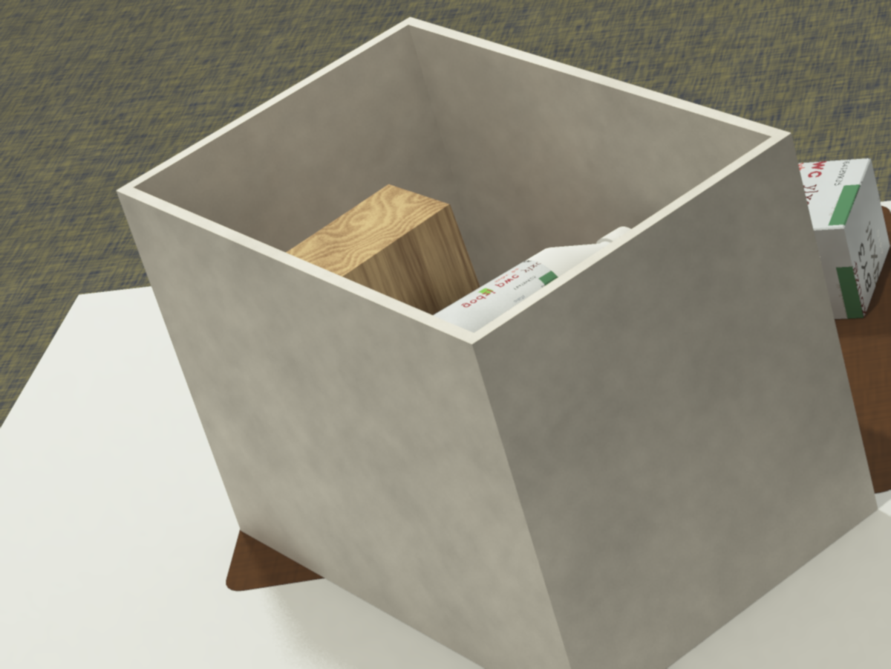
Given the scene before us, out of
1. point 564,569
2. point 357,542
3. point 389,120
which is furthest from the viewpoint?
point 389,120

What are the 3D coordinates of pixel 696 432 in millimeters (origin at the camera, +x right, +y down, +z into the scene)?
(119, 47, 1404)

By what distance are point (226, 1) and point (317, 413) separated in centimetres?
243.6

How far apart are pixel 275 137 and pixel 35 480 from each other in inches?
11.64

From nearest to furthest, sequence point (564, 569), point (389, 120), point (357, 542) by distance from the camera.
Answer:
point (564, 569) → point (357, 542) → point (389, 120)

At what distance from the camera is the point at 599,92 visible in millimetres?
1491

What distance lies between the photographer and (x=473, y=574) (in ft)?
4.679

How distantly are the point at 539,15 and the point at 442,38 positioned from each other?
6.539ft

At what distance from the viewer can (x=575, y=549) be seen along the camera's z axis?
137.5 cm

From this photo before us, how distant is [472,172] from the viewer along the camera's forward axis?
163.5 cm

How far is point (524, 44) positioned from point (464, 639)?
6.858ft

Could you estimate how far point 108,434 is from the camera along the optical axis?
176.5cm

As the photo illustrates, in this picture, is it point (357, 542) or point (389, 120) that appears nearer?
point (357, 542)

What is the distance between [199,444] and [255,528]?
0.125 meters

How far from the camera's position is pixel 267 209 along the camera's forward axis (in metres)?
1.582

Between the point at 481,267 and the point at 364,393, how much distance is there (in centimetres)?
28.2

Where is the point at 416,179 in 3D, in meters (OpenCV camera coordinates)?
(-0.016, -0.086, 1.640)

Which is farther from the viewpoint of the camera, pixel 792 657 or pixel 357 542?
pixel 357 542

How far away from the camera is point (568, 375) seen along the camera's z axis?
134.3 cm

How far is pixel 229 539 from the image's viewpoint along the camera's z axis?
1.633 m

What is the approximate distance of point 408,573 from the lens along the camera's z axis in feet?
4.878

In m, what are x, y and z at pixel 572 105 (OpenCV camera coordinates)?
(0.065, -0.117, 1.518)
